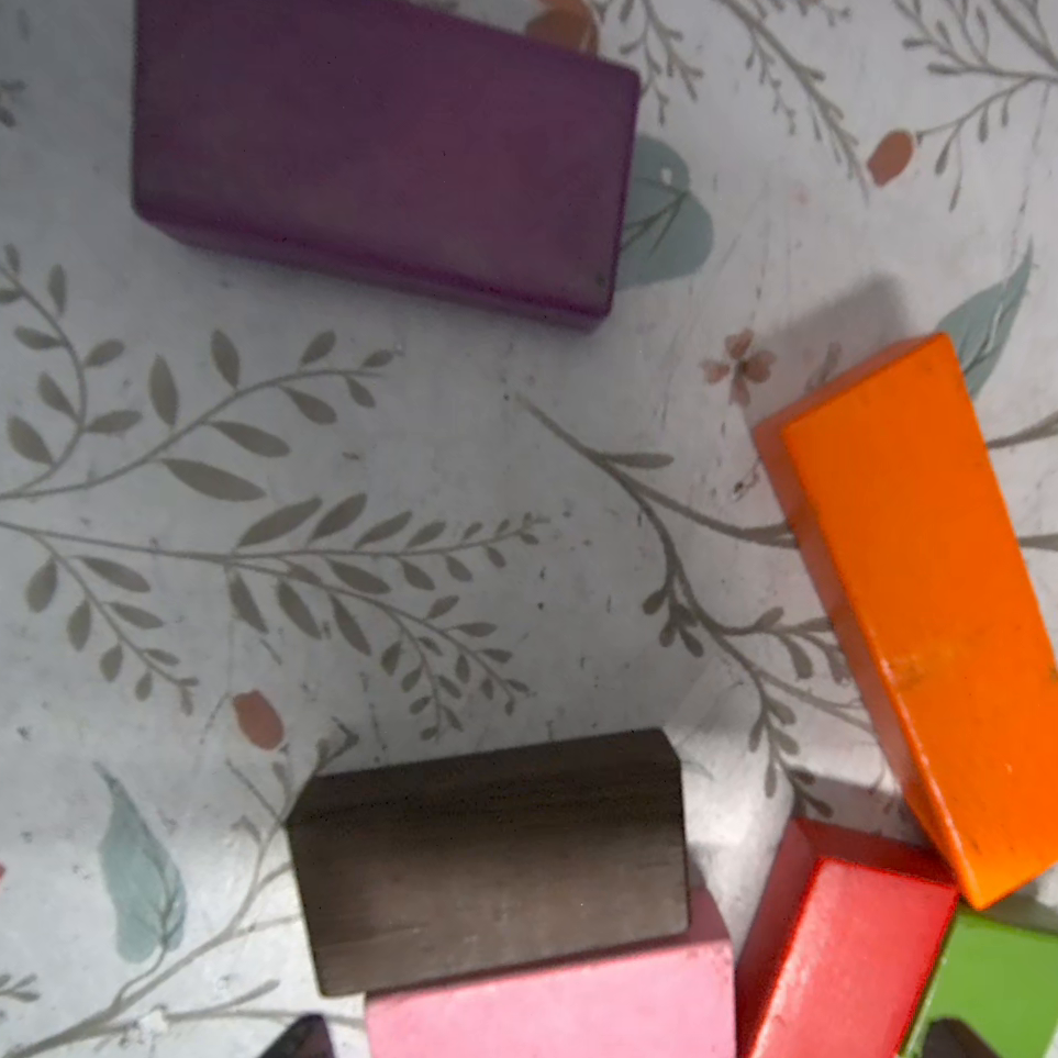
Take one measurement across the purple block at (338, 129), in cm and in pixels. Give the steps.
Physical size: about 5.9 cm
Edge pixels: (132, 85), (627, 191)
Size in the image = sqrt((627 - 132)^2 + (191 - 85)^2) = 506 px
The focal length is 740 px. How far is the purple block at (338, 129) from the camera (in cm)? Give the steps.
Distance from the camera = focal length * physical size / size in the image = 740 * 5.9 / 506 = 8.6 cm
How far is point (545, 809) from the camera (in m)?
0.115
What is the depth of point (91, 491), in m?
0.106
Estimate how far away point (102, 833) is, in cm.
11.7
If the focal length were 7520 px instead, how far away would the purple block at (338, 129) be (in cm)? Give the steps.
Distance from the camera = focal length * physical size / size in the image = 7520 * 5.9 / 506 = 87.7 cm
